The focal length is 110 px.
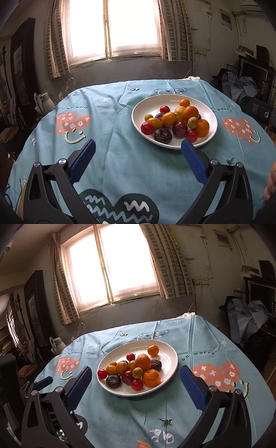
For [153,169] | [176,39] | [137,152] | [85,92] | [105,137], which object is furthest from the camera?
[176,39]

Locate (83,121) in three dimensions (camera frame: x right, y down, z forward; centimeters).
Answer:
(-18.1, 4.1, 32.4)

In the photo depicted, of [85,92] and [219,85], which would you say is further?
[219,85]

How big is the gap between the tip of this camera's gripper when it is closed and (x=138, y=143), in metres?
0.13

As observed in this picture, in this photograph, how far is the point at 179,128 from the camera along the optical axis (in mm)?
233

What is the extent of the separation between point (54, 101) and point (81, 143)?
116.5cm

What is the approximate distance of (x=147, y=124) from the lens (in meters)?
0.24

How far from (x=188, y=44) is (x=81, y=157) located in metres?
1.09

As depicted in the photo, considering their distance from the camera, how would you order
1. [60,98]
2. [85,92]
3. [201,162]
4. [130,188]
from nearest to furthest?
[201,162], [130,188], [85,92], [60,98]

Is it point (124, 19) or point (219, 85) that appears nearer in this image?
point (124, 19)

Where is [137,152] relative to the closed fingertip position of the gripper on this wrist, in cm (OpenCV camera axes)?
(0.1, 6.4, 9.6)

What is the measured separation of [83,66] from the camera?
98.1 centimetres

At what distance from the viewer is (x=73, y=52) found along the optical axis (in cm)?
97.8

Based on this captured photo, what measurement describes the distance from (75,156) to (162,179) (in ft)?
0.54

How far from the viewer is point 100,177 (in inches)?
6.81

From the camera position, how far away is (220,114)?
297 mm

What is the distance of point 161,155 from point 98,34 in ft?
3.95

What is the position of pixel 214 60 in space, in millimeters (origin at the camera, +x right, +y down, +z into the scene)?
(966, -621, 972)

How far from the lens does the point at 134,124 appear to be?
261 millimetres

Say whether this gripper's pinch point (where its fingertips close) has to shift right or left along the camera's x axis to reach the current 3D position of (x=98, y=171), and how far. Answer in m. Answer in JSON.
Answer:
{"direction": "left", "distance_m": 0.083}

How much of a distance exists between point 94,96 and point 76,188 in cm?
42.4

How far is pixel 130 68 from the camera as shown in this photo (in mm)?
1042

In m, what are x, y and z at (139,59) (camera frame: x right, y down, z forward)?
(0.022, -0.507, 1.004)

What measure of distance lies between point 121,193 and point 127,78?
107.0cm

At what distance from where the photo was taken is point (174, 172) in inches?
6.84

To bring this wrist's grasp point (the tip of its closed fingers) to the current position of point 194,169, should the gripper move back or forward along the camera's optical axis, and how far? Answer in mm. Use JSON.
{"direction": "back", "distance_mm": 56}

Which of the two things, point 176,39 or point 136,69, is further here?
point 136,69
